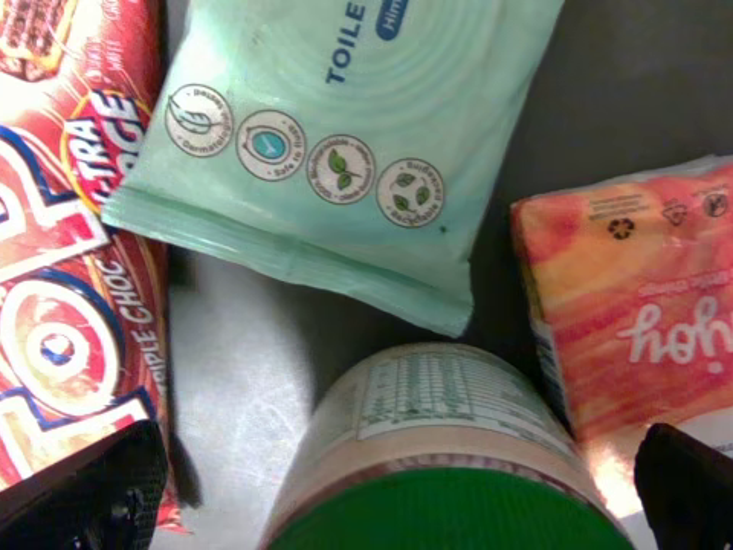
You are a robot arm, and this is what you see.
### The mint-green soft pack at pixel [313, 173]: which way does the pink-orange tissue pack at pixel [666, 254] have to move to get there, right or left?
left

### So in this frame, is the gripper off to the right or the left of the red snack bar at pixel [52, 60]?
right

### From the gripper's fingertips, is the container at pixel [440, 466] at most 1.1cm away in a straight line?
No.

